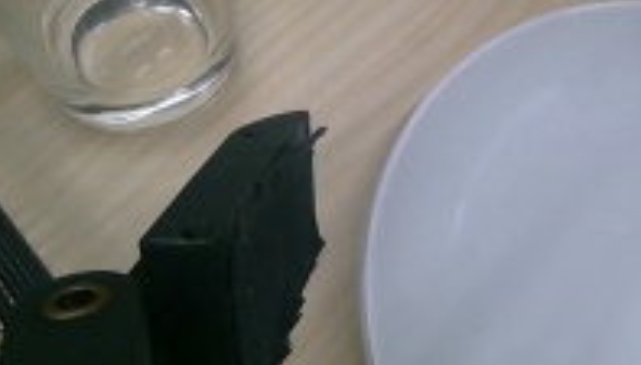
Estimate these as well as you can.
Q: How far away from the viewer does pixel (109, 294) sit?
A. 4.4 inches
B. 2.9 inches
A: B
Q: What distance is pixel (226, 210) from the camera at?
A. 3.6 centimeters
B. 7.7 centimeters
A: B
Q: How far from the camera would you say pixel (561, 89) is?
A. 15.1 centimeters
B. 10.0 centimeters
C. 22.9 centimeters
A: C
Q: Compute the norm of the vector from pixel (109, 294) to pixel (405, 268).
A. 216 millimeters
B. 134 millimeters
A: B
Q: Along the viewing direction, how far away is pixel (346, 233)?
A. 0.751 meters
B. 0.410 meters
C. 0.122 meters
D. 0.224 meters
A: D
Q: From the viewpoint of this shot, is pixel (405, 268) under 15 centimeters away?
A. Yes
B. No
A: B
